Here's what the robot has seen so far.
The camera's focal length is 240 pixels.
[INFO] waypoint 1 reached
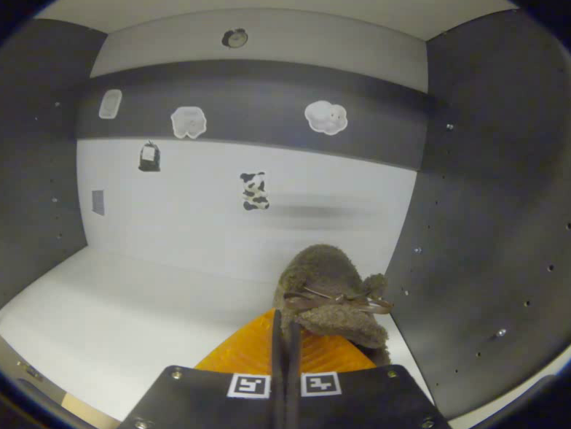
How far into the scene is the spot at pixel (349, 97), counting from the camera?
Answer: It's 21.8 centimetres away.
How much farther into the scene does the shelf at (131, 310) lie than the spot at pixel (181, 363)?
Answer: Looks like 5.0 centimetres.
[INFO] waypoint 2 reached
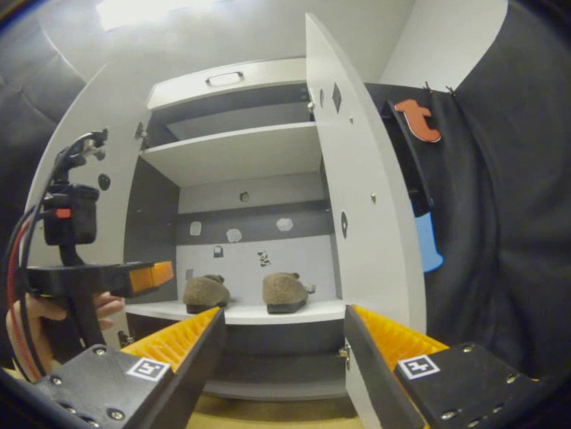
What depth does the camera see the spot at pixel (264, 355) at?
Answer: Around 53.3 centimetres.
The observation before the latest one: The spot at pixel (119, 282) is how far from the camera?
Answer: That's 25.1 centimetres.
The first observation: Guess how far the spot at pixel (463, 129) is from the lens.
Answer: The spot at pixel (463, 129) sits about 16.2 centimetres away.
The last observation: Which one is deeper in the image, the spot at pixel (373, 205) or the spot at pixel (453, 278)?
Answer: The spot at pixel (453, 278) lies farther out.
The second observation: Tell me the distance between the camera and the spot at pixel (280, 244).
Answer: Around 67.4 centimetres.
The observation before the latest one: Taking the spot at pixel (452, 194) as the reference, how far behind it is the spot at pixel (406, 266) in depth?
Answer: 7.2 centimetres behind.
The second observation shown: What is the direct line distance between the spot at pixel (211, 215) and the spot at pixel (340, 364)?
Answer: Roughly 60.8 centimetres in a straight line.
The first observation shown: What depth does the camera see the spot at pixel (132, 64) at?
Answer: Looks like 18.9 centimetres.
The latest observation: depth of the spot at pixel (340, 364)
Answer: 42.6 centimetres or so.
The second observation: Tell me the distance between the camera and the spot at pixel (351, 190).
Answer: Roughly 26.0 centimetres.
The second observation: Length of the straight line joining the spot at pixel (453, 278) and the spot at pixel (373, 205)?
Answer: They're about 76.4 centimetres apart.
